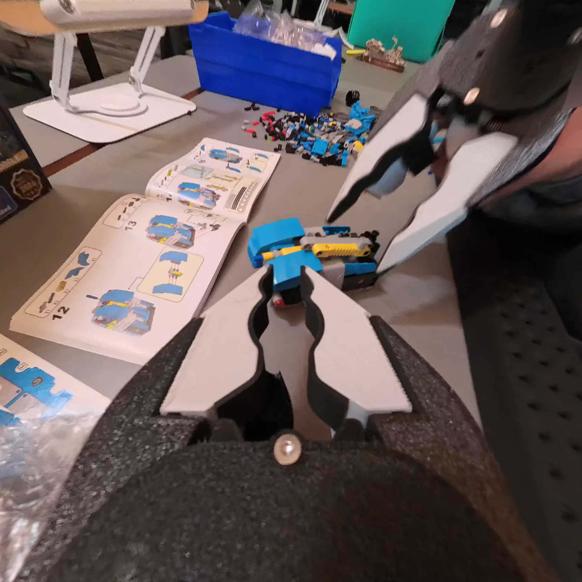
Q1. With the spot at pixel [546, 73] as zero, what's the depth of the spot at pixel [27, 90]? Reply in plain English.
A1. The spot at pixel [27, 90] is farther from the camera than the spot at pixel [546, 73] by 167.7 centimeters.

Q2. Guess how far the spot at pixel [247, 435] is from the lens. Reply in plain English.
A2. The camera sees the spot at pixel [247, 435] at a depth of 16.6 centimeters.

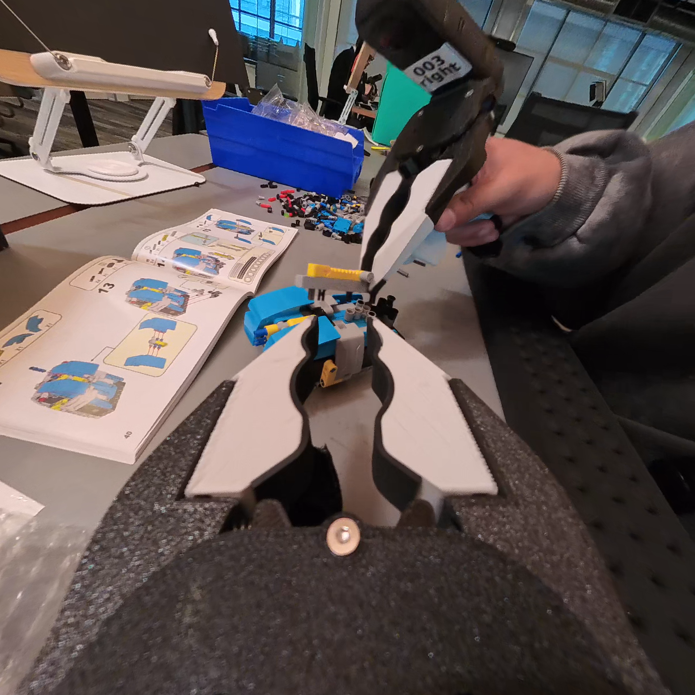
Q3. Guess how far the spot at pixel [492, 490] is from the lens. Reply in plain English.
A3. The camera sees the spot at pixel [492, 490] at a depth of 6.3 centimeters.

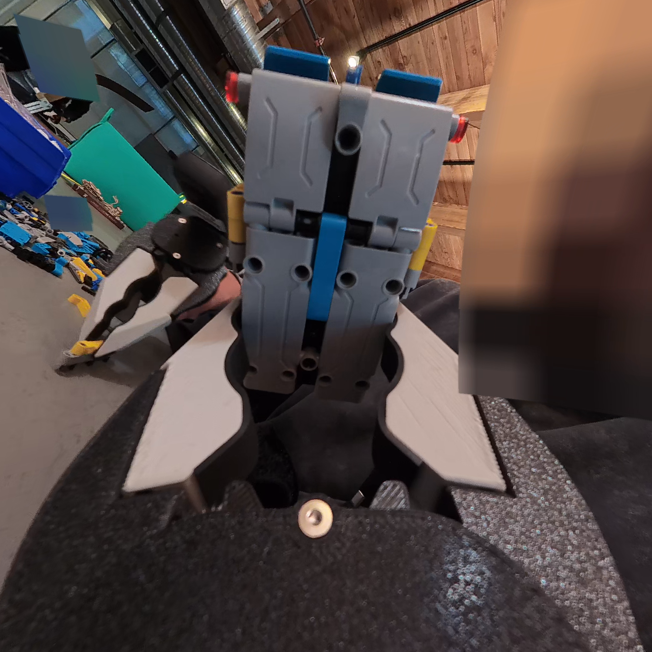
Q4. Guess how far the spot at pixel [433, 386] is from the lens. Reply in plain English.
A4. The camera sees the spot at pixel [433, 386] at a depth of 8.4 centimeters.

